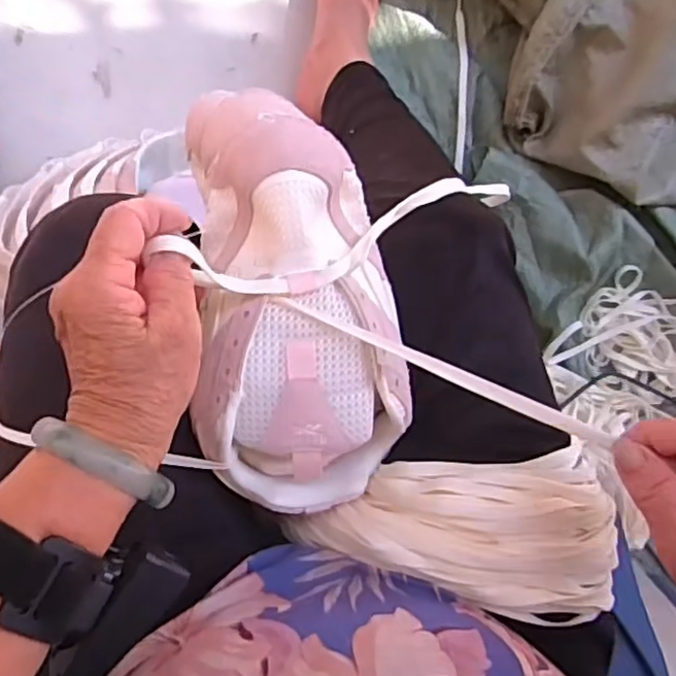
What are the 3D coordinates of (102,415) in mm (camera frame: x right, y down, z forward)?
(-98, 32, 275)

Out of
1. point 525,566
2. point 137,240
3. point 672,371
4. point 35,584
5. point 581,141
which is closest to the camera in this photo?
point 35,584

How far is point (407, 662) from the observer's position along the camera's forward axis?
0.994 feet

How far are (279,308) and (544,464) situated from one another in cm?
18.5

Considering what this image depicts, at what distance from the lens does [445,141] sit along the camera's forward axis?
2.444 ft

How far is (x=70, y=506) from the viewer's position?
10.27 inches

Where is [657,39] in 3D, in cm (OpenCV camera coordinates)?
(31.0, -28.9, 64.0)

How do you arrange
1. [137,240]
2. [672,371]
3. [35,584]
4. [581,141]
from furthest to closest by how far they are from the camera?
[672,371]
[581,141]
[137,240]
[35,584]

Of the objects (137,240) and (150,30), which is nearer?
(137,240)

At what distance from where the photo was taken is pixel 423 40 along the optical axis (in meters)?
0.74

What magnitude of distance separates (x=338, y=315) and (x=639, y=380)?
539 mm

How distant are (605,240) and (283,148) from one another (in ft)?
1.59

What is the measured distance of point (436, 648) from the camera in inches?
12.28

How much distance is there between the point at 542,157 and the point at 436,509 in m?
0.49

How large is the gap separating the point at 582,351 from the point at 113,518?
1.990 feet

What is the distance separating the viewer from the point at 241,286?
0.35 metres

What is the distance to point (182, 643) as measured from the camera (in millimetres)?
321

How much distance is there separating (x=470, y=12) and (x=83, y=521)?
71.7 centimetres

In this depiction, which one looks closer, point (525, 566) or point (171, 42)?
point (525, 566)

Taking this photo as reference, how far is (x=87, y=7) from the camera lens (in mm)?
722

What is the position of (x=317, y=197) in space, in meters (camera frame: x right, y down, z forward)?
(-0.011, -0.075, 0.352)

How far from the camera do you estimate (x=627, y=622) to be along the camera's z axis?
50.5 cm

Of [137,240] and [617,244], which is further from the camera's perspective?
[617,244]
